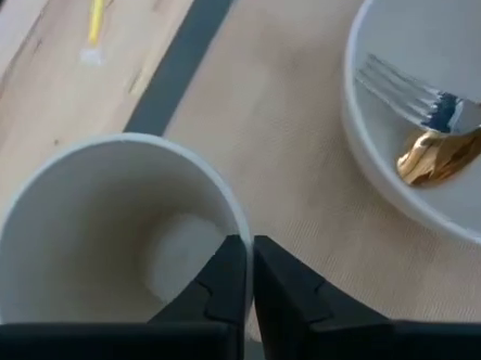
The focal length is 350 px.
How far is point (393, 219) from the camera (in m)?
0.21
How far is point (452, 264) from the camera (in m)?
0.20
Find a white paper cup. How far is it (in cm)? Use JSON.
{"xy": [124, 215], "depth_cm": 15.8}
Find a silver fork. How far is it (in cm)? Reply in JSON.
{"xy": [443, 113], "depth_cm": 18.9}
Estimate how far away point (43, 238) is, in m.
0.12
